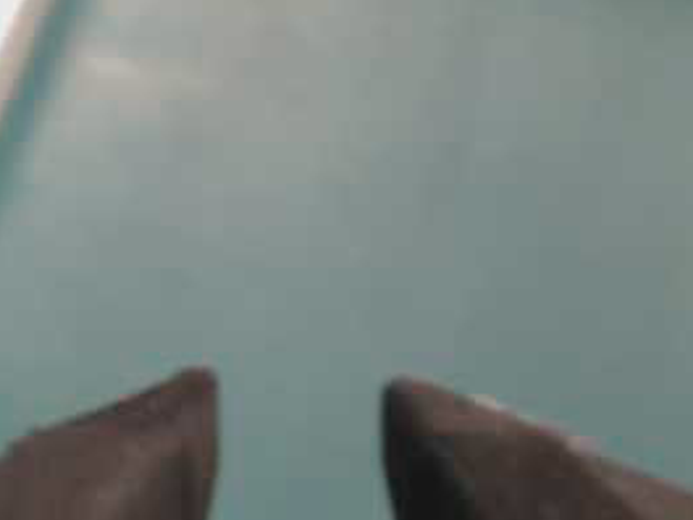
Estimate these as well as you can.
What's the range from the camera to the spot at pixel (38, 403)? Use inches. Tell me briefly.
Answer: 13.9 inches.
Looking at this photo, what's the depth of the spot at pixel (450, 140)? Use inches. Tell me briefly.
Answer: Close to 16.2 inches.
how far away is the spot at pixel (662, 277) from the camera in this shot
Use inches. Tell me briefly.
Answer: Estimated at 15.6 inches.
How far is the spot at pixel (542, 93) located from the spot at pixel (662, 277)? Use inches. Answer in a sentence.
Answer: The distance is about 2.4 inches.
Judging by depth only, is the spot at pixel (148, 9) nearer to the viewer than the spot at pixel (122, 505)?
Answer: nope
How far back from the lens is the spot at pixel (518, 337)? Use inches. Tell me briefly.
Answer: Maybe 15.0 inches.
Distance of the spot at pixel (542, 93) from the lens? Use inches. Answer in a sentence.
Answer: That's 16.8 inches.
The spot at pixel (148, 9) from the spot at pixel (38, 403), distance? Use inches. Answer in a sentence.
Answer: That's roughly 4.7 inches.
